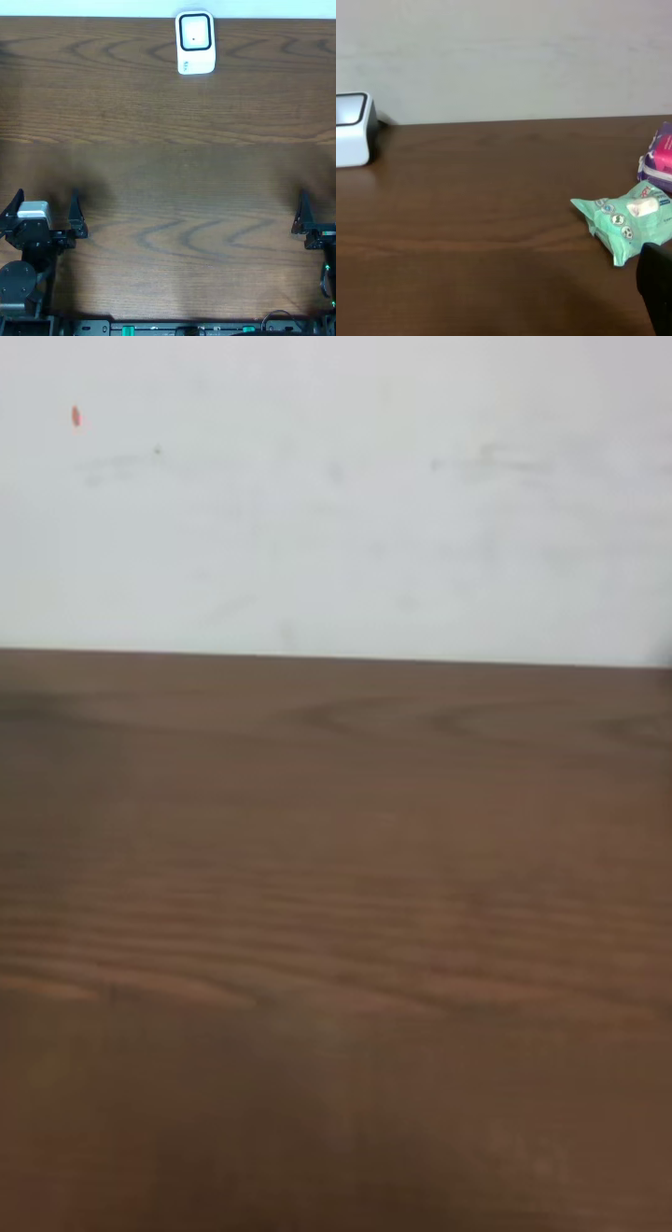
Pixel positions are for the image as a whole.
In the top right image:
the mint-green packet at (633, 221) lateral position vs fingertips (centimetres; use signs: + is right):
+15.6
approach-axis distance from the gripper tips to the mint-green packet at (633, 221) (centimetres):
18.2
